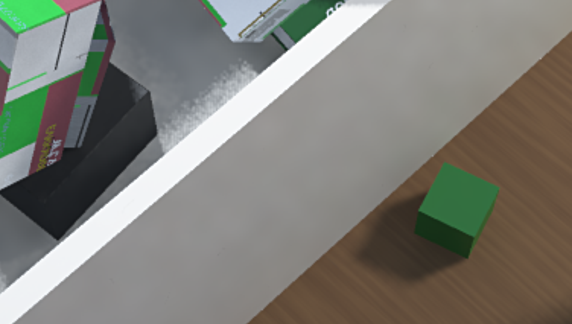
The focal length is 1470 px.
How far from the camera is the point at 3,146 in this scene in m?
0.598

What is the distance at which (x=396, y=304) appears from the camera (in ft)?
2.477

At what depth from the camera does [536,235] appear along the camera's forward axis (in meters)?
0.771

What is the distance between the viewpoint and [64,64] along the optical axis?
59.1cm

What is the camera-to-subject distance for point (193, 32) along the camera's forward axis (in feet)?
2.686

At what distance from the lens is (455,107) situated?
2.478 feet

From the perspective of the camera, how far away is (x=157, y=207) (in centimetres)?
54.6

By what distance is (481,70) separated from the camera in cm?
74.3
